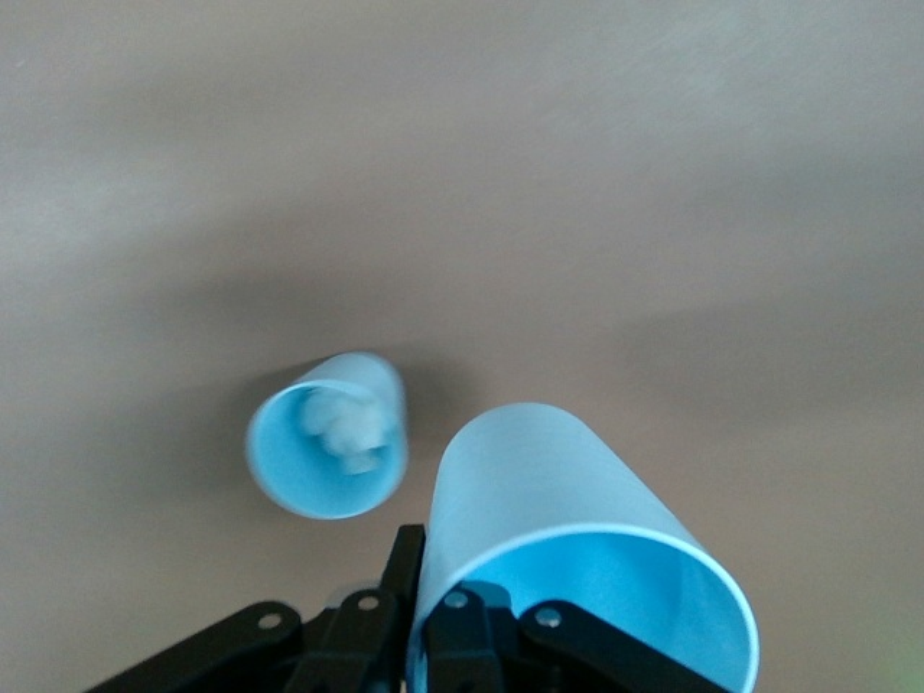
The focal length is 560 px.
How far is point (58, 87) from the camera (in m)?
0.307
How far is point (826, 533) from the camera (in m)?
0.384
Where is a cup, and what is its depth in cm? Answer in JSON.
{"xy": [325, 439], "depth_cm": 32.4}
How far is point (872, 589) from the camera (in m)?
0.397
